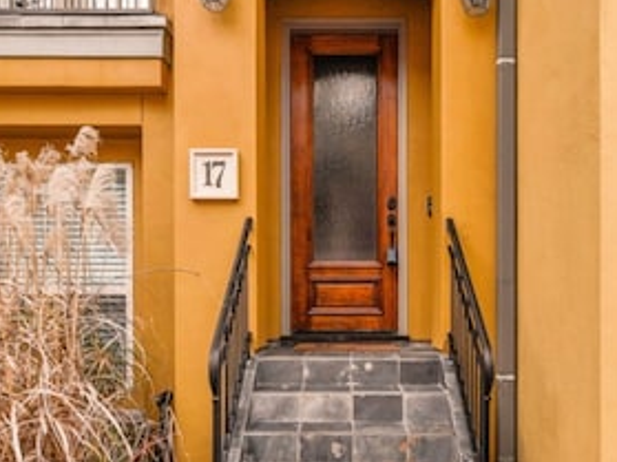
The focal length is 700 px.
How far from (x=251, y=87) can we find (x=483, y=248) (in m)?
1.88

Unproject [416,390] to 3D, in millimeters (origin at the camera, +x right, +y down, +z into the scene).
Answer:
(685, 982, 4499)

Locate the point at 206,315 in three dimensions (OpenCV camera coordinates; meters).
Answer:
(-0.66, 0.53, 4.68)

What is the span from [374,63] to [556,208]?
2.44 meters

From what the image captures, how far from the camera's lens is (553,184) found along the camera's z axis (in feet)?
11.9

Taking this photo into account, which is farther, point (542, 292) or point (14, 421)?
point (542, 292)

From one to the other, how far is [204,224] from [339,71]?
180 centimetres

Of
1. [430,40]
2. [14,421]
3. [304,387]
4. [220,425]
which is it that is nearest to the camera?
[14,421]

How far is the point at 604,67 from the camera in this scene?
114 inches

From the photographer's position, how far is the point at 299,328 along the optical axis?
18.7 ft

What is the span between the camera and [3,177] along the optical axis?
4265mm

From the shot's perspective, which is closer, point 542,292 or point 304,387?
point 542,292

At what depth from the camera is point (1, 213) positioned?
3840 mm

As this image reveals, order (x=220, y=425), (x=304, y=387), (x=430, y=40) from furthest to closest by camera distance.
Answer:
(x=430, y=40), (x=304, y=387), (x=220, y=425)

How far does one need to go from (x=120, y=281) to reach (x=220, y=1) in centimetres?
242

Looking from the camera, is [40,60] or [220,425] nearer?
[220,425]

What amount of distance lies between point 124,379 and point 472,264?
229 cm

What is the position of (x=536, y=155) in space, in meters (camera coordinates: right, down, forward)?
(1.31, -0.44, 3.98)

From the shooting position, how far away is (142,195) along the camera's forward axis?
18.0ft

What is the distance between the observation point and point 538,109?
154 inches

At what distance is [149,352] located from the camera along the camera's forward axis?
5.39 meters

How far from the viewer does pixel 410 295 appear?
5539 mm

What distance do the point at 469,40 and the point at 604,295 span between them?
2.22m
